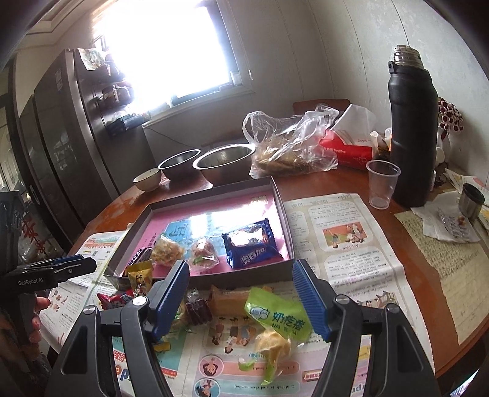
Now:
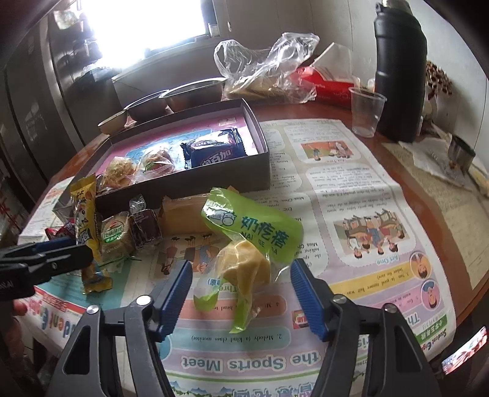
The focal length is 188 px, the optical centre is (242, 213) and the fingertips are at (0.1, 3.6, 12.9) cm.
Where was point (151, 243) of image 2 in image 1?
[205, 323]
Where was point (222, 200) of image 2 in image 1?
[259, 299]
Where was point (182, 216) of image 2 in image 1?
[228, 305]
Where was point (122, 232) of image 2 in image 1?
[181, 313]
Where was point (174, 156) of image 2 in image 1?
[216, 244]
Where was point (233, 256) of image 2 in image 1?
[267, 342]
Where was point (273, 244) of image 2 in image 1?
[294, 328]
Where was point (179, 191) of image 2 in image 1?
[224, 283]
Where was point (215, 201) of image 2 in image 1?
[254, 299]
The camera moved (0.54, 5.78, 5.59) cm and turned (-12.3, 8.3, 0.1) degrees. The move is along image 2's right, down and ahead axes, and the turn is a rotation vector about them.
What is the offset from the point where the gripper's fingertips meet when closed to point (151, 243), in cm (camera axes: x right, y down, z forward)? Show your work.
In image 1: (205, 323)
Lens distortion: too large to triangulate
Depth ≈ 13.6 cm
Right of the camera ≈ -7.2 cm
Down from the camera ≈ 2.4 cm
Offset = (right, down, depth) - fingertips = (-7.2, 2.4, 13.6) - (0.1, 3.6, 12.9) = (-7.3, -1.2, 0.7) cm
Between the fingers? no
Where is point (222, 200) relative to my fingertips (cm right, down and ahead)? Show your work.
In image 1: (259, 299)
Lens distortion: too large to triangulate
Depth ≈ 13.9 cm
Right of the camera = (x - centre x) × depth / focal length = (222 - 242) × 13.9 / 188 = -1.5 cm
Down from the camera = (y - centre y) × depth / focal length = (200 - 213) × 13.9 / 188 = -1.0 cm
Offset = (right, down, depth) - fingertips = (-1.5, -1.0, 13.9) - (0.1, 3.6, 12.9) = (-1.6, -4.6, 1.0) cm
Between the fingers? no
